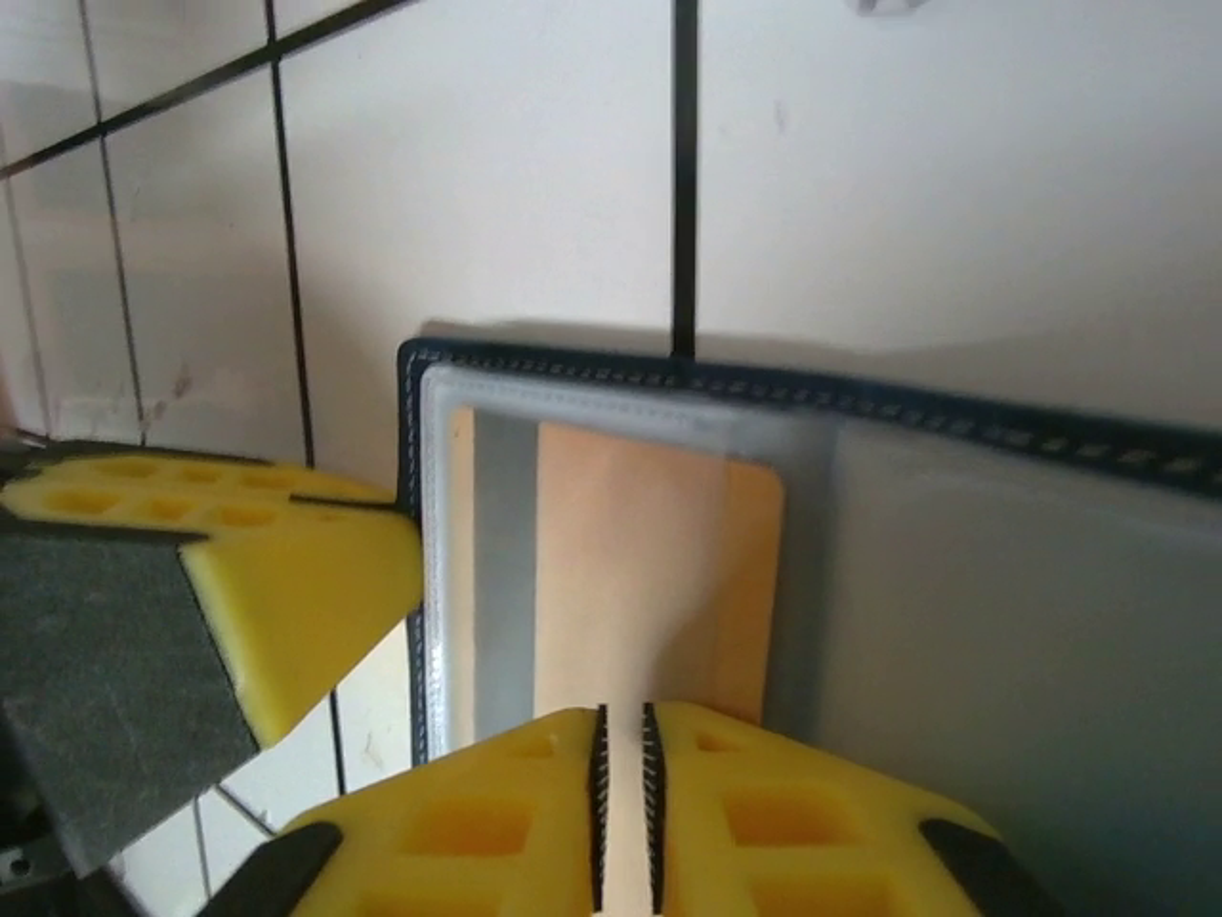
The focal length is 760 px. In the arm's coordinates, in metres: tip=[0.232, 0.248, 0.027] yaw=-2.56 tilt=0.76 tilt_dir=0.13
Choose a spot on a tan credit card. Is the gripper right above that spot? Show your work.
Tan credit card: at (650, 574)
Spot straight below the gripper: (700, 698)
Error right in the picture ~ -0.008 m
Error up in the picture ~ 0.017 m
Picture right, in the arm's axes = (cos(yaw), sin(yaw)) = (cos(-2.56), sin(-2.56)) = (-0.836, -0.549)
Picture up, in the arm's axes = (-sin(yaw), cos(yaw)) = (0.549, -0.836)
Move = error right * picture right + error up * picture up = -0.008 * (-0.836, -0.549) + 0.017 * (0.549, -0.836) = (0.016, -0.010) m
Target = tip + move = (0.232, 0.248) + (0.016, -0.010) = (0.248, 0.238) m
Length of the move = sqrt(0.016**2 + (-0.010)**2) = 0.019 m
Lined up (within 0.02 m)? 0.019 < 0.02, so yes
